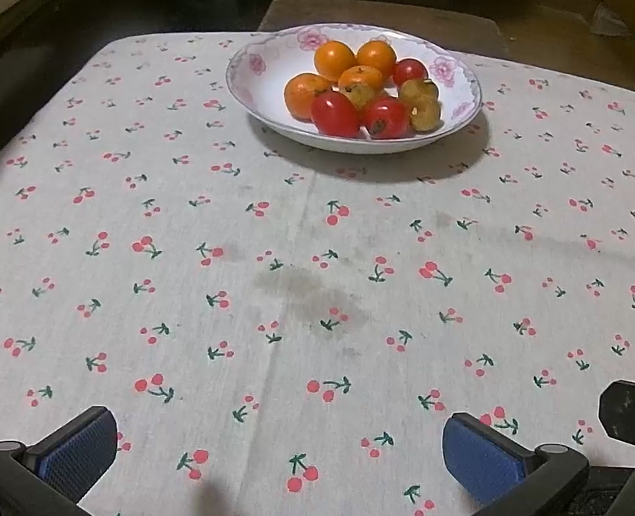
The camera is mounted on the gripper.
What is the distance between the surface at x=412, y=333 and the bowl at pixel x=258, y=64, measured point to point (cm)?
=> 24.9
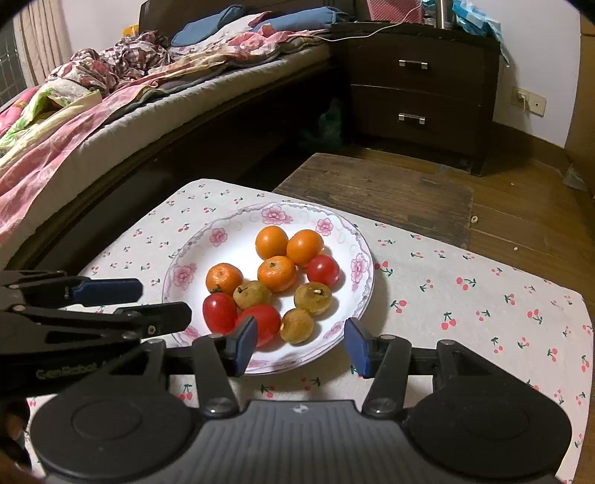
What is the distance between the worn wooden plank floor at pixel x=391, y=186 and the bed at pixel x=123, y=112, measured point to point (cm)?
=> 43.2
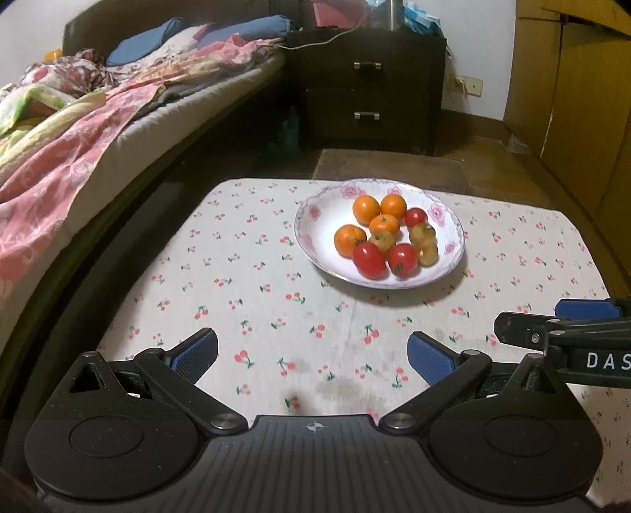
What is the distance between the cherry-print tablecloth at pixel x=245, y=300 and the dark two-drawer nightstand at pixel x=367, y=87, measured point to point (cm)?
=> 94.3
